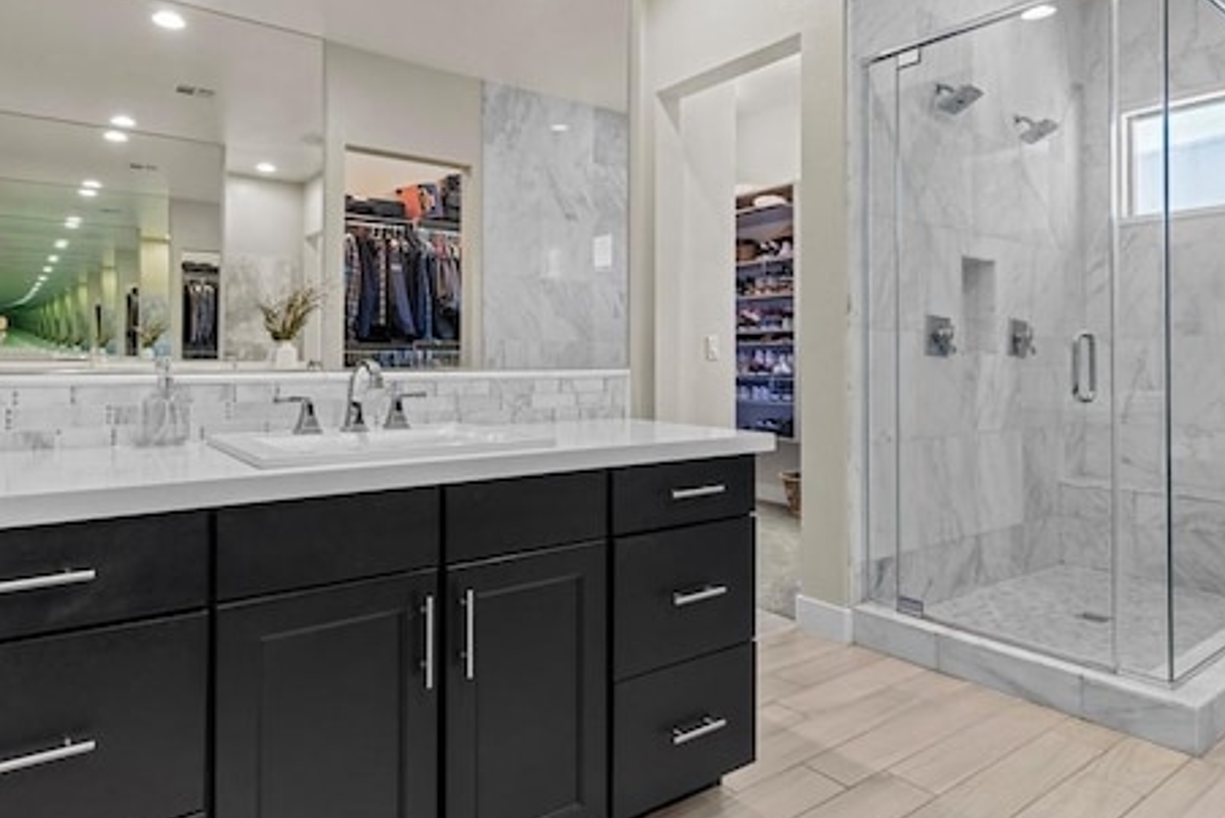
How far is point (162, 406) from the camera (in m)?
1.669
